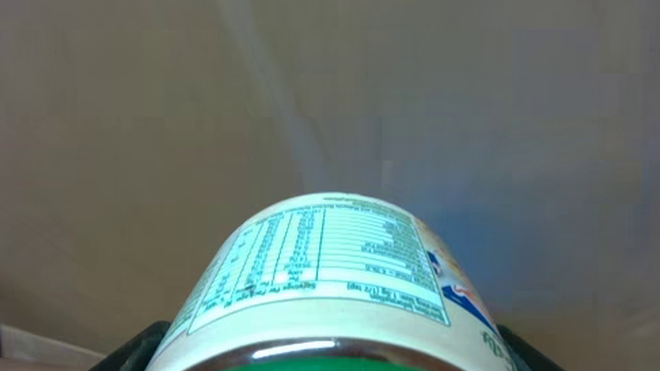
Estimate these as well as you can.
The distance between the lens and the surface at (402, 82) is 6.3 in.
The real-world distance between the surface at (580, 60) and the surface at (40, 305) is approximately 19.4 in.
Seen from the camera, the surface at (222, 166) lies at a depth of 8.6 in.
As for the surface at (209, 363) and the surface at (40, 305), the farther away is the surface at (40, 305).
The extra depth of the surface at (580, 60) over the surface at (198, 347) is 2.7 in.
